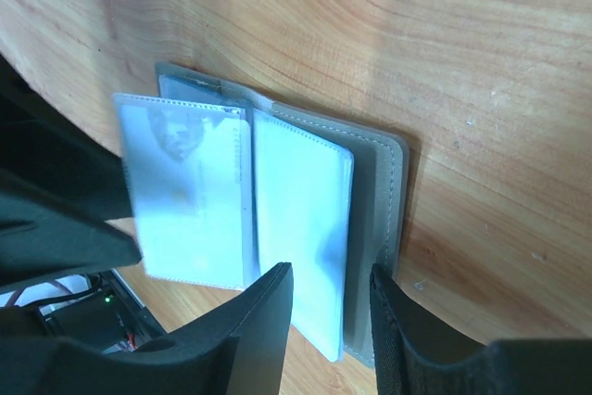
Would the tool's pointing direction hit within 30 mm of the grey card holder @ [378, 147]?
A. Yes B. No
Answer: B
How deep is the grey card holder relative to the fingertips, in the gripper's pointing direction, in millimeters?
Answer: 19 mm
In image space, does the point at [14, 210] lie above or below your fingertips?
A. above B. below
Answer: A
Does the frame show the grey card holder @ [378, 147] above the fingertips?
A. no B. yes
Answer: B
